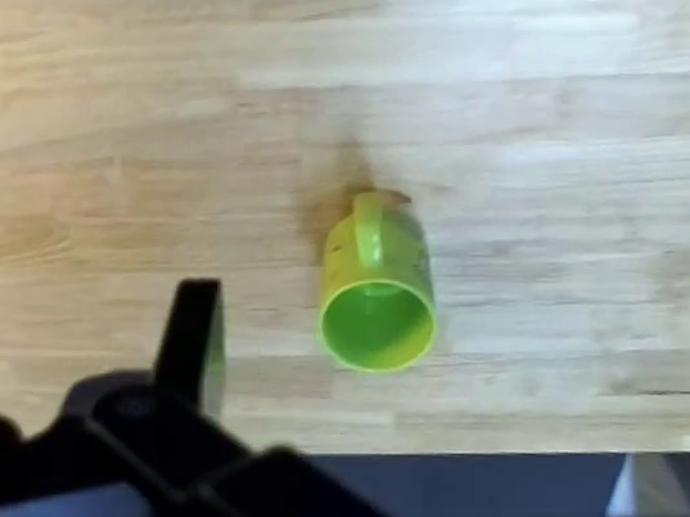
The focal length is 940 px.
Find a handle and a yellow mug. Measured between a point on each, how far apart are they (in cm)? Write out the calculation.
Handle: at (370, 202), depth ≈ 69.9 cm
Yellow mug: at (377, 324), depth ≈ 72.8 cm
Offset across the image ≈ 9.5 cm
Depth offset = 72.8 - 69.9 = 2.9 cm
Straight-line distance = sqrt(offset across the image^2 + depth offset^2) = sqrt(9.5^2 + 2.9^2) = 9.9 cm
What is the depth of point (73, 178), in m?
0.73
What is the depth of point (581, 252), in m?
0.74
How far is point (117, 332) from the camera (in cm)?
81.1
